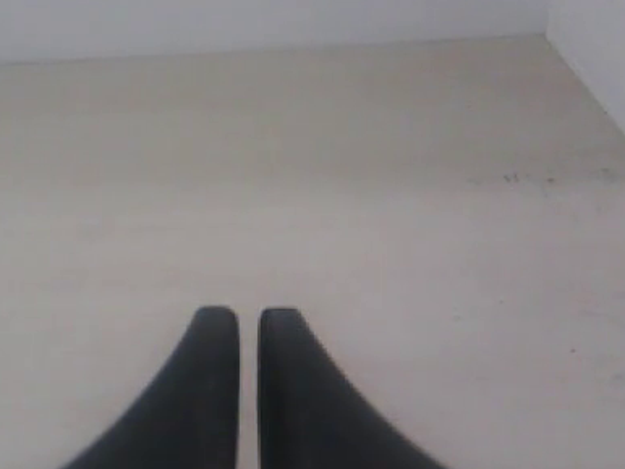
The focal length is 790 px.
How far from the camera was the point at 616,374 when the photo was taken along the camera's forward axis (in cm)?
35.2

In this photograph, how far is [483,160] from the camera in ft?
1.616

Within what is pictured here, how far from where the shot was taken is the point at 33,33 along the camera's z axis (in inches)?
24.70

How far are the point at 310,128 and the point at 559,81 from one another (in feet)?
0.610

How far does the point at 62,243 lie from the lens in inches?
17.09

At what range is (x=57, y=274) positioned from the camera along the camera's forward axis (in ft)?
1.356

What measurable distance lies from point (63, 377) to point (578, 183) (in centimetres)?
30.3

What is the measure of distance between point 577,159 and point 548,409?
20.5cm

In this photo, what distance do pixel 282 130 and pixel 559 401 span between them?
265 mm

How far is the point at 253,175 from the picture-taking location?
48.6cm

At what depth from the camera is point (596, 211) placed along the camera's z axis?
0.449 metres

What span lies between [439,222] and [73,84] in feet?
1.049

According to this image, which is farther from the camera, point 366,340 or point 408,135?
point 408,135

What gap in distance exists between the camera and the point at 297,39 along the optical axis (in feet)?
2.122

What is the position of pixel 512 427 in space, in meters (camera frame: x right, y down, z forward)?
(0.078, 0.076, 0.329)

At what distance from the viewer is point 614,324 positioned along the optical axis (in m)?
0.376

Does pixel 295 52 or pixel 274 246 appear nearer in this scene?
pixel 274 246

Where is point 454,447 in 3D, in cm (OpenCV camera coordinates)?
(5.4, 8.2, 32.1)

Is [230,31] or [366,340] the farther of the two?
[230,31]

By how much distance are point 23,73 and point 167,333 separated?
0.346 m

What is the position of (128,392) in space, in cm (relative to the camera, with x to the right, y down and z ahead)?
(-8.0, 6.8, 34.7)
